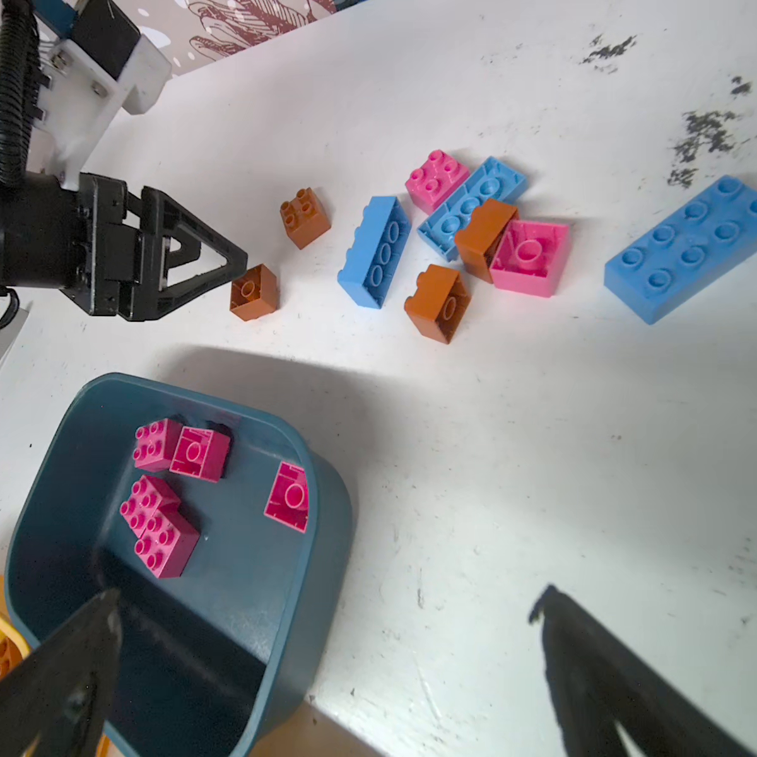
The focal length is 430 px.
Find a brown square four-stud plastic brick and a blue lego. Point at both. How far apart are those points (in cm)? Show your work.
Brown square four-stud plastic brick: pixel (436, 306), depth ≈ 23.9 cm
Blue lego: pixel (727, 224), depth ≈ 19.0 cm
Gap in the image plane ≈ 12.1 cm
Depth gap = 23.9 - 19.0 = 4.9 cm
Straight-line distance = sqrt(gap in the image plane^2 + depth gap^2) = sqrt(12.1^2 + 4.9^2) = 13.1 cm
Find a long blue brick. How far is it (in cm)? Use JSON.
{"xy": [373, 256], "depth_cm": 27.5}
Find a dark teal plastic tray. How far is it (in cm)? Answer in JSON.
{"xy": [226, 632], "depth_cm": 26.8}
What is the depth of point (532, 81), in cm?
29.7
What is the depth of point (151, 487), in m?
0.317
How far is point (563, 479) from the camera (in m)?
0.209
